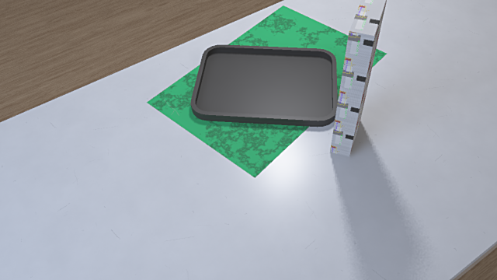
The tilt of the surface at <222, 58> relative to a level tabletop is 0°.
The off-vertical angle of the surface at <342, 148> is 0°.
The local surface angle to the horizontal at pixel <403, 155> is 0°.
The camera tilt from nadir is 41°.
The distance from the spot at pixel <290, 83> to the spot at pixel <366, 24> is 0.27 m.
